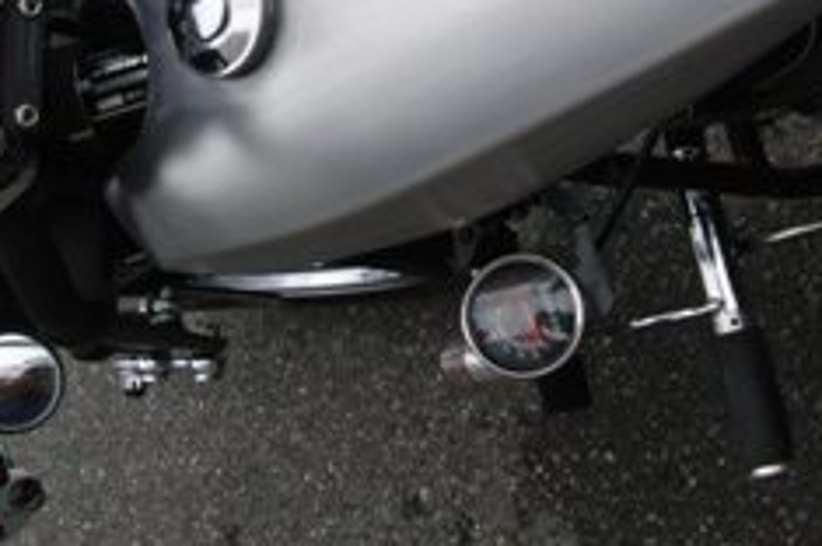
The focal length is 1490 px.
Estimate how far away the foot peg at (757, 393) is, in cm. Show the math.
Opposite edges: (735, 332), (774, 477)
Actual span ≈ 11.5 cm
Apparent span = sqrt((774 - 735)^2 + (477 - 332)^2) = 150 px
Depth = focal length * actual span / apparent span = 1490 * 11.5 / 150 = 114.2 cm
